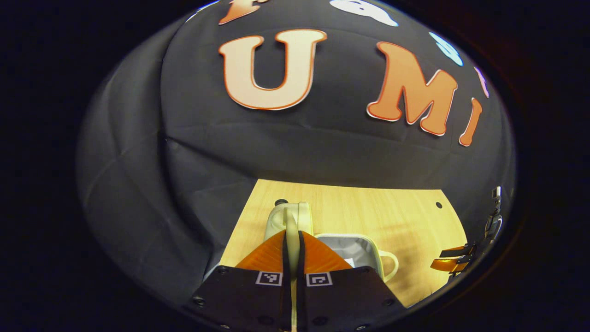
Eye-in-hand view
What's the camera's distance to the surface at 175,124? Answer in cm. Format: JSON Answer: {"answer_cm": 45.5}
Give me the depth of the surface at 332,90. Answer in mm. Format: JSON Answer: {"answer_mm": 364}
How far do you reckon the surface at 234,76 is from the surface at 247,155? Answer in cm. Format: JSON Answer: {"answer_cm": 35.4}
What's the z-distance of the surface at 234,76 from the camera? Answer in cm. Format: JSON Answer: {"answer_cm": 34.0}
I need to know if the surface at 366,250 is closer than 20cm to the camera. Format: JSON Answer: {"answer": false}
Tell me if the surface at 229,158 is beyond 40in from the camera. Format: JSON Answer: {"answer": false}
